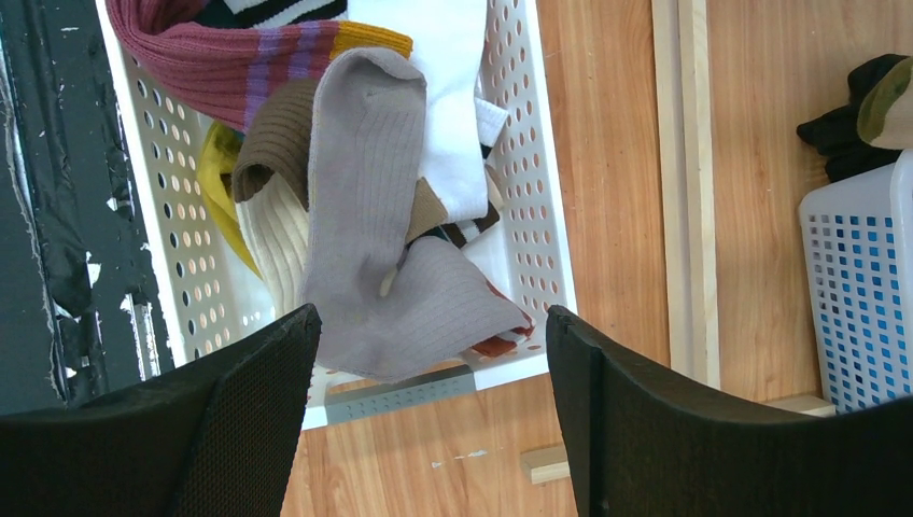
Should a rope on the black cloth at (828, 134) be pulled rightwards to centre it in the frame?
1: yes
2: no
2
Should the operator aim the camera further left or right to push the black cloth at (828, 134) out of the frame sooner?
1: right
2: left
2
